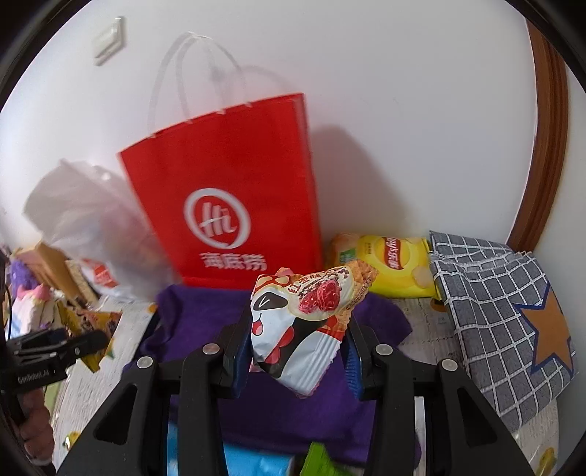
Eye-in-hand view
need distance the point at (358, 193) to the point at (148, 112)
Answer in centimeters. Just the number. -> 39.2
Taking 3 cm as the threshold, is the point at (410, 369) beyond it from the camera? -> Yep
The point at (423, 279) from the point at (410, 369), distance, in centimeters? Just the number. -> 27.4
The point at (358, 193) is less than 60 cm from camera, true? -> Yep
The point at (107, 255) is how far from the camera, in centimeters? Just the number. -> 26.1
